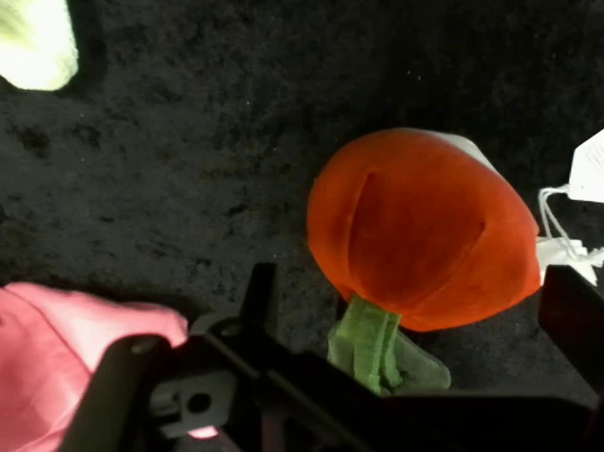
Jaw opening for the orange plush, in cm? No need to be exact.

About 8 centimetres

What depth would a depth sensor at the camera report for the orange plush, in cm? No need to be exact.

About 16 centimetres

